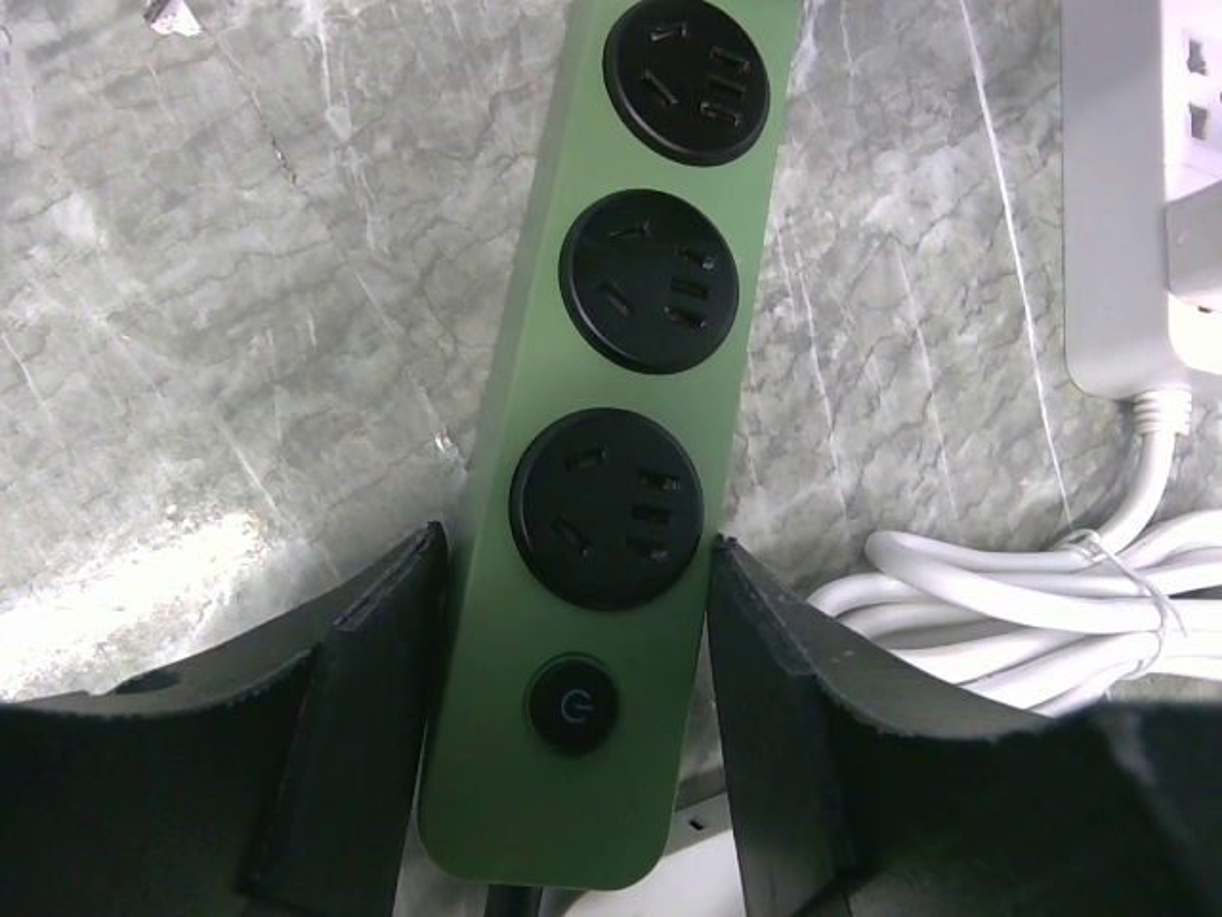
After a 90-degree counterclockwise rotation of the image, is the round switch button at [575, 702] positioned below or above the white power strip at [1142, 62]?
below

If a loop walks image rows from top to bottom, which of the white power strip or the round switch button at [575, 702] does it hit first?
the white power strip

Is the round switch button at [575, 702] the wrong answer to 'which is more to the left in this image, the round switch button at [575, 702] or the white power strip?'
no

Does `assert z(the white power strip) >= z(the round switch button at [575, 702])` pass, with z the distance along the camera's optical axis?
yes

